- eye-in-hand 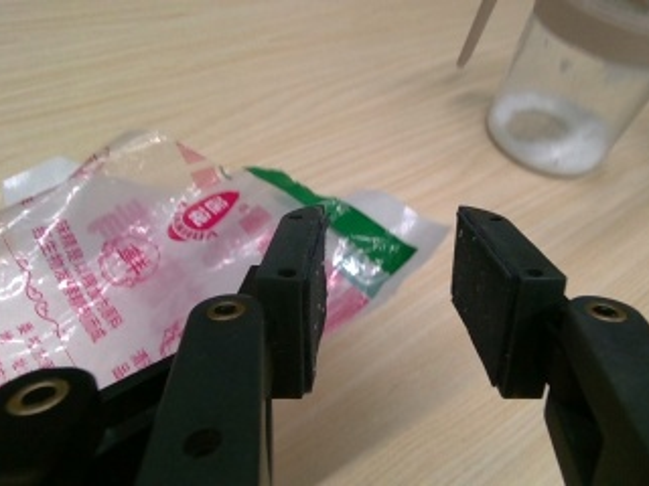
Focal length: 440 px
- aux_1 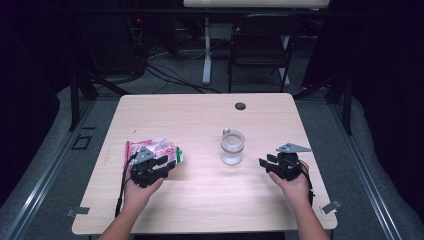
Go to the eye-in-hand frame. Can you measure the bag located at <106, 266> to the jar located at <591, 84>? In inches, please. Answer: ~9.3 inches
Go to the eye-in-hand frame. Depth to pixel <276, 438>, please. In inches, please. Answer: Depth: 6.3 inches.
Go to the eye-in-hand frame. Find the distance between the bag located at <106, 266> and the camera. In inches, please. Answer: Its depth is about 6.2 inches.
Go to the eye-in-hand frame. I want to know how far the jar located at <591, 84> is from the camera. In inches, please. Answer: Close to 8.4 inches.
